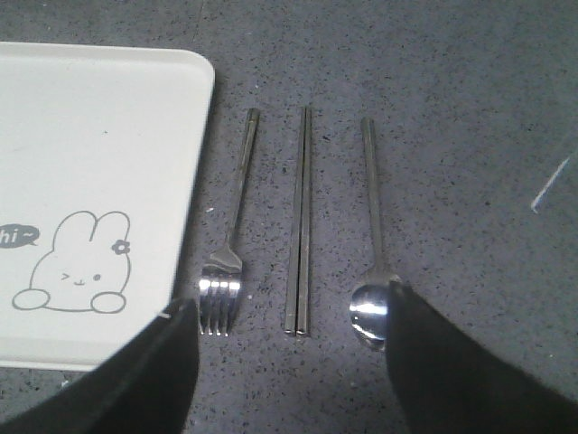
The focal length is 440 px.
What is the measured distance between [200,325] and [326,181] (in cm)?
13.5

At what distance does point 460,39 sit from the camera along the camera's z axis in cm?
41.8

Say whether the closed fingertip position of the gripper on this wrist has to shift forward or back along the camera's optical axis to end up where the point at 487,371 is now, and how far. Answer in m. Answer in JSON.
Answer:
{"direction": "back", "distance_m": 0.041}

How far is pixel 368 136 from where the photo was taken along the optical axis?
1.134 ft

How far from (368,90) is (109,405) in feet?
1.145

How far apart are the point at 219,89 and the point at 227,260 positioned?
0.164 metres

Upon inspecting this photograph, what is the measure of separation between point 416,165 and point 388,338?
0.786ft

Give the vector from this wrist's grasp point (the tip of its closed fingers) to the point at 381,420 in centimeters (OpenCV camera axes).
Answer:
(4.7, 8.1, 12.0)

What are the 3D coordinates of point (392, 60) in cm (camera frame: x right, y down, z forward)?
(9.5, -13.1, 40.1)

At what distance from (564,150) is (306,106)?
0.661 ft

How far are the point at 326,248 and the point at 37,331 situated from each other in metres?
0.180

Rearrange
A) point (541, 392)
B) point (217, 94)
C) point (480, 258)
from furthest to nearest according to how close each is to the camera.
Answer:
point (217, 94), point (480, 258), point (541, 392)

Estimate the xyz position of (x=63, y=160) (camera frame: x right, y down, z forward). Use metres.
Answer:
(-0.164, -0.034, 0.331)

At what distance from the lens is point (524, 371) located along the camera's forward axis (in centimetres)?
25.1

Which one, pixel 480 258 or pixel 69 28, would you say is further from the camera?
pixel 69 28

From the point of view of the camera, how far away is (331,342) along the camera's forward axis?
25.9 centimetres

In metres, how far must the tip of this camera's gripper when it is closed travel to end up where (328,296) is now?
0.162

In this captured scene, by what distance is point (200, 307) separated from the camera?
0.883ft

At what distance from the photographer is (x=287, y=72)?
1.281 ft

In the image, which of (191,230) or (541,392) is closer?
(541,392)

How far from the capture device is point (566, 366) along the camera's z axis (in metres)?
0.253

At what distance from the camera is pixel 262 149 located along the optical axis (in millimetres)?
341

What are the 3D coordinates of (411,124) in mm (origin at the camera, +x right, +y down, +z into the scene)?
(100, -66, 357)

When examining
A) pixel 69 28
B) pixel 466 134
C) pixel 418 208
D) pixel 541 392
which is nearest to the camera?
pixel 541 392

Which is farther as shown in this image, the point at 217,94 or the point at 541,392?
the point at 217,94

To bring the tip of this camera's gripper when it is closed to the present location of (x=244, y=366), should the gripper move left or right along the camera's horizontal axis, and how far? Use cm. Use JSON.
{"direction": "left", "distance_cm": 2.7}

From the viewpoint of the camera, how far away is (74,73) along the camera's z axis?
383 millimetres
